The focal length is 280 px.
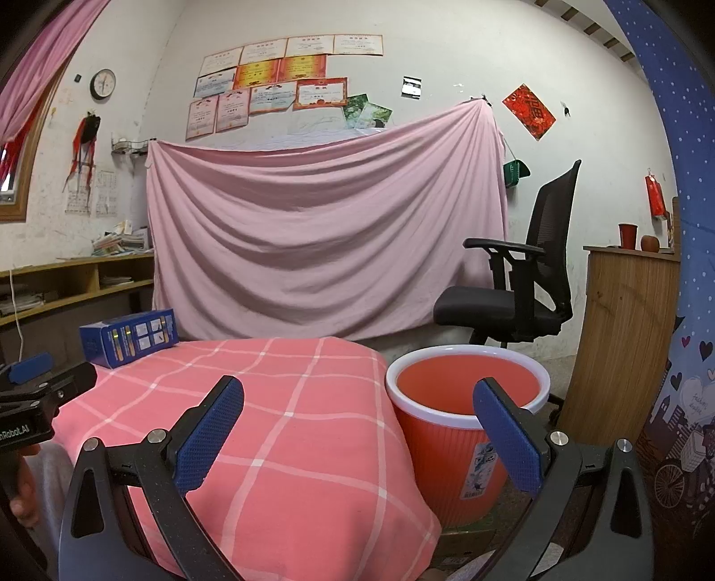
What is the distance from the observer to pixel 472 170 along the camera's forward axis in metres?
1.160

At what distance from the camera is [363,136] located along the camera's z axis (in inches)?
45.77

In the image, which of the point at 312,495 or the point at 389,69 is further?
the point at 389,69

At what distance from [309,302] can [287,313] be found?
0.117 metres

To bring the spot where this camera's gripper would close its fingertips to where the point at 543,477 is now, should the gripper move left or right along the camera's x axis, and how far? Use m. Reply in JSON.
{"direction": "right", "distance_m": 0.050}

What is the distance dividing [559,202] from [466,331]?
2.681 ft

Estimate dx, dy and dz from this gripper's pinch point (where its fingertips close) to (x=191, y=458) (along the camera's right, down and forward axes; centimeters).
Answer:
(-4.9, 1.1, -6.9)

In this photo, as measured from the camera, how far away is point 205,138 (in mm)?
1154

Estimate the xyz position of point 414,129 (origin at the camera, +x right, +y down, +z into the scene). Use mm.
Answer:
(296, -831, 1149)

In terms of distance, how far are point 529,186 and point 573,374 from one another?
42.24 inches

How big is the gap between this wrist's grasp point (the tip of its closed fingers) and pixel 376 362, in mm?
348

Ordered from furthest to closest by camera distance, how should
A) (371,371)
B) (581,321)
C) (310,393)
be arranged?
1. (581,321)
2. (371,371)
3. (310,393)

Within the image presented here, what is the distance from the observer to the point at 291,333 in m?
1.254

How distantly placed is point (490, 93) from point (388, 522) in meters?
1.847

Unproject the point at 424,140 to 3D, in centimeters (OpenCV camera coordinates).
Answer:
(34.1, -77.2, 115.1)

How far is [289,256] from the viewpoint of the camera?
120.9 centimetres

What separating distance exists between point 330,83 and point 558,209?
1.242 metres

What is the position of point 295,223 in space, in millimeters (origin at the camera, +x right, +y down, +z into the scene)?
(-270, -340, 1201)

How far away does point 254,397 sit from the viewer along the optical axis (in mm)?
307

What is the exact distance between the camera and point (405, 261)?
1228 mm

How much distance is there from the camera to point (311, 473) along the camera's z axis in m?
0.183

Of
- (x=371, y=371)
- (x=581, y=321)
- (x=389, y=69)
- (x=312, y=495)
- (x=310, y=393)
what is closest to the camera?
(x=312, y=495)

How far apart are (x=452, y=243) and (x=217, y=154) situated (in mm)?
1237

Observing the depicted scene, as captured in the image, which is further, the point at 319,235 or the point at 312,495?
the point at 319,235

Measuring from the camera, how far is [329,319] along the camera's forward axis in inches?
49.28

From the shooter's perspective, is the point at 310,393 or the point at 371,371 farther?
the point at 371,371

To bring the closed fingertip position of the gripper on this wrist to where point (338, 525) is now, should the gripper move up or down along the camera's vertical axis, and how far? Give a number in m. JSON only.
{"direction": "down", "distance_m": 0.119}
